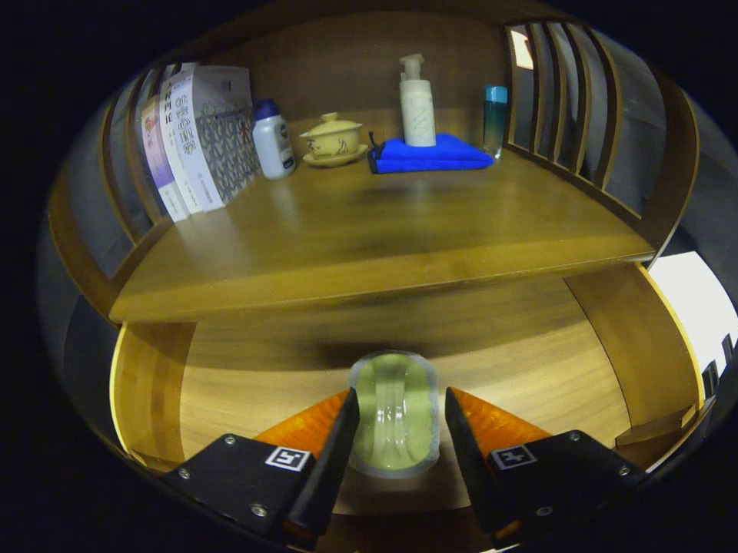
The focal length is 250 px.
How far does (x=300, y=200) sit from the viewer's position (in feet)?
0.741

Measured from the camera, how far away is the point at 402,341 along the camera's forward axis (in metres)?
0.229

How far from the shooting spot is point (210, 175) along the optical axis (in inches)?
8.69

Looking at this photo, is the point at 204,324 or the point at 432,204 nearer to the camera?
the point at 432,204

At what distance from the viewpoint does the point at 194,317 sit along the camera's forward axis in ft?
0.454

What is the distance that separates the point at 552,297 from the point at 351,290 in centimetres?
24.7

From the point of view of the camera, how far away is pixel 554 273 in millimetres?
124

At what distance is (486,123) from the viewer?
0.864 feet

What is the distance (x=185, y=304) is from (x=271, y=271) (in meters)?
0.074

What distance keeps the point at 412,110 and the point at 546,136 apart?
0.195 m

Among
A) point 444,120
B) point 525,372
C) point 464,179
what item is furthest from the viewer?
point 444,120

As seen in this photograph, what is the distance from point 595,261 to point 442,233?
114 mm

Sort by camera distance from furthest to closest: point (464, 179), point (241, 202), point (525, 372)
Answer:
point (241, 202), point (464, 179), point (525, 372)

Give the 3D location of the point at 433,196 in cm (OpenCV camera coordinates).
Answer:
(5.3, -8.0, 20.1)

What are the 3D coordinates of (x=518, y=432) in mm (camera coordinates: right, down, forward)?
(60, 75, 71)

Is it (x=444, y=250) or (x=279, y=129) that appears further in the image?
(x=279, y=129)

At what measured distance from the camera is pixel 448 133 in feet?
1.124

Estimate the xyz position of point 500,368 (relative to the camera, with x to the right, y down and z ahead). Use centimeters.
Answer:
(11.7, 9.5, 19.1)

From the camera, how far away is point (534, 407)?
154 mm

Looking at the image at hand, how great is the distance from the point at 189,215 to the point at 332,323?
0.255 metres

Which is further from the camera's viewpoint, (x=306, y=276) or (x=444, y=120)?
(x=444, y=120)

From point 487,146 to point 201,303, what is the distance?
397 mm

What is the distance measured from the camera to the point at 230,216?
22.9 centimetres
